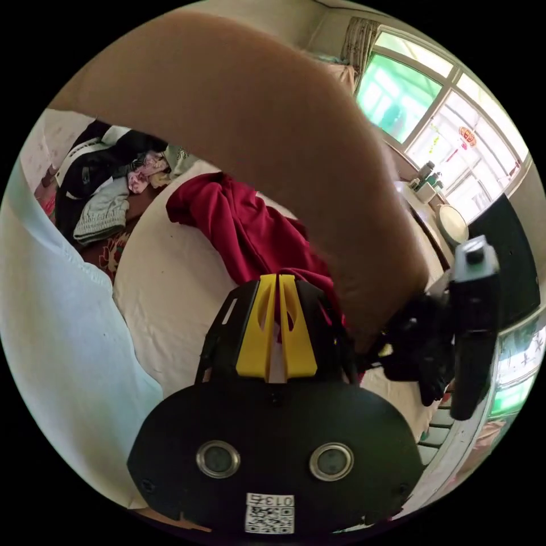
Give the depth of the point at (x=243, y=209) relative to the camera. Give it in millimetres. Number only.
314
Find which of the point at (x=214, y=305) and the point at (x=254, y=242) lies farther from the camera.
point at (x=254, y=242)
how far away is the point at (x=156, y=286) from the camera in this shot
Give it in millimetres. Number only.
245
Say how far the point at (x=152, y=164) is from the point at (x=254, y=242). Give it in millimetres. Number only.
561
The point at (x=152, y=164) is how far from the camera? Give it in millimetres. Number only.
400
